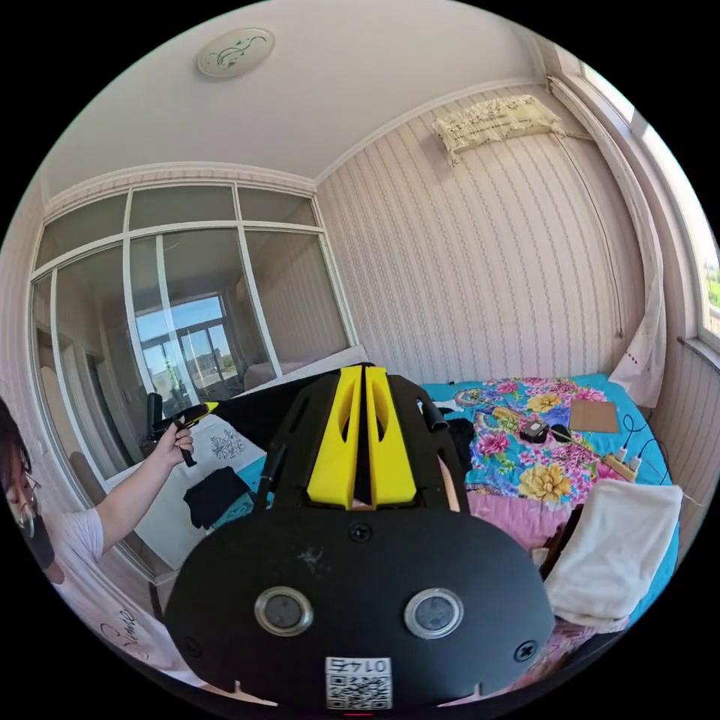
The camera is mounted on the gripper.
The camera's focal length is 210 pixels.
[request] Find the distance between the mirrored wardrobe at pixel [180, 314] and the camera. Reply in plain English.
[reply] As far as I can tell, the mirrored wardrobe at pixel [180, 314] is 1.12 meters from the camera.
[request] Say how much deeper the point at [386, 324] sits than the point at [223, 335]. Reply in plain English.
[reply] The depth of the point at [386, 324] exceeds that of the point at [223, 335] by 0.59 meters.
[request] What distance separates the point at [361, 266] from the camera? Reply in plain English.
[reply] The z-distance from the camera to the point at [361, 266] is 1.90 meters.
